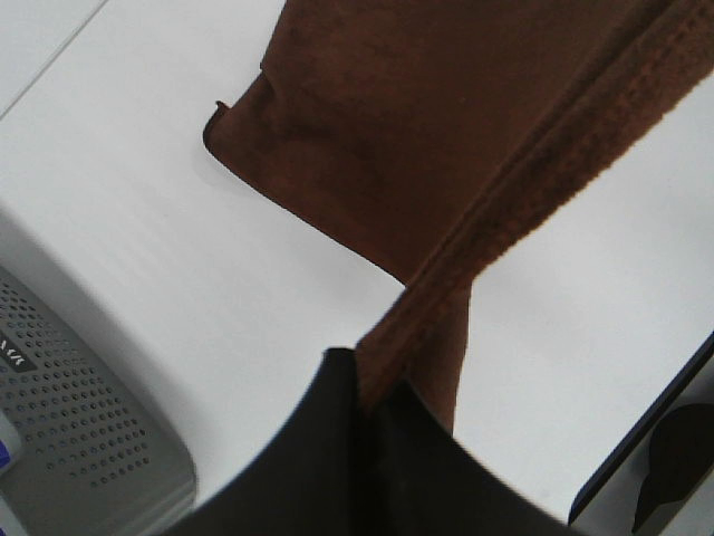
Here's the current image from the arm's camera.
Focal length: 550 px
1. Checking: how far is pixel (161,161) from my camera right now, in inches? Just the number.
19.1
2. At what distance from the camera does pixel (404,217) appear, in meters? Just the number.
0.426
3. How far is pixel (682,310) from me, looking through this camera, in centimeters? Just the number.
40.3
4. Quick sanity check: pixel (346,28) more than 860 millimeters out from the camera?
No.
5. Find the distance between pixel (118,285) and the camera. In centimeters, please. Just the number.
47.5
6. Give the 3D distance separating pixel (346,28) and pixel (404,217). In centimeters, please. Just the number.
15.5
